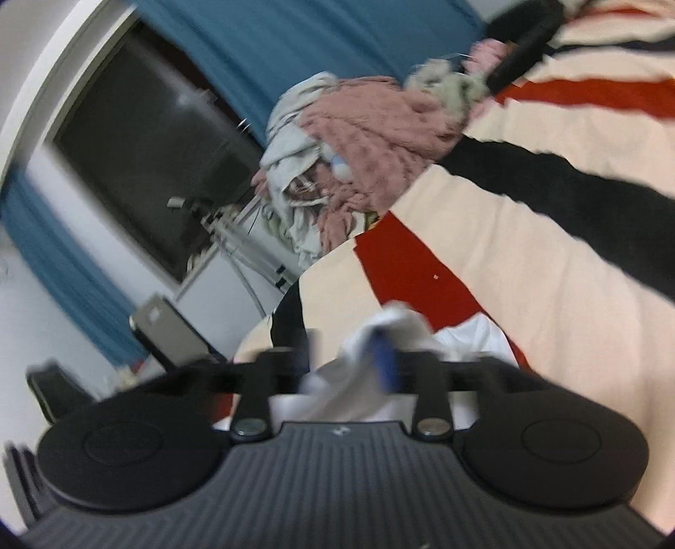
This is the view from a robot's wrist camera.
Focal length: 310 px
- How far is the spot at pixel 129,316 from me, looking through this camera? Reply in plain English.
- The distance between the lens and the spot at pixel 129,316 is 1583 millimetres.
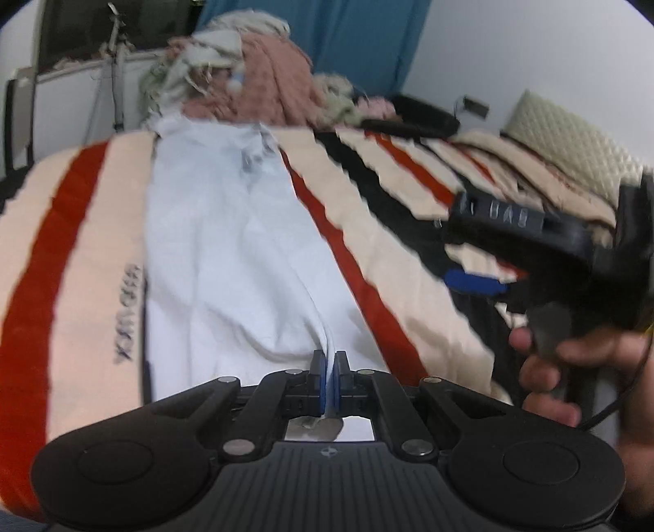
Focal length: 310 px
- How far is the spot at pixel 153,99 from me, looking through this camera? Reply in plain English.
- The distance between the lens and the spot at pixel 153,99 is 1033 millimetres.
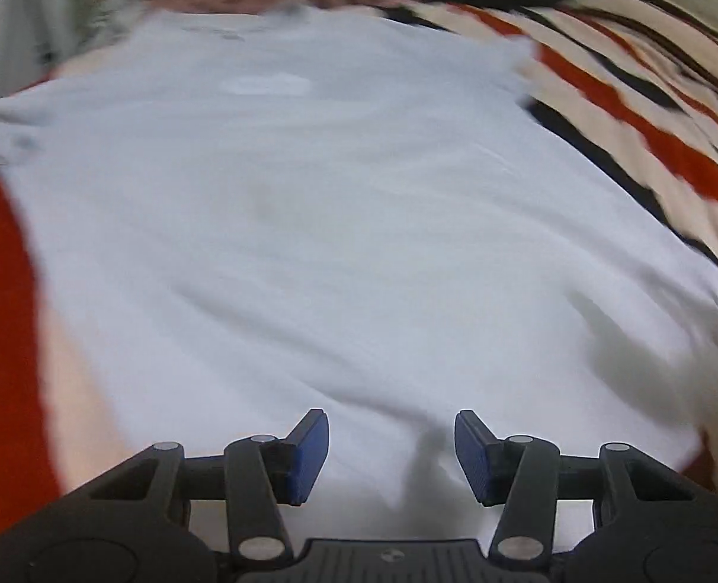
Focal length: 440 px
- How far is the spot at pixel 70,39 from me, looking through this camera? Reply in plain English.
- The distance between the lens and the spot at pixel 70,39 is 1080 millimetres.
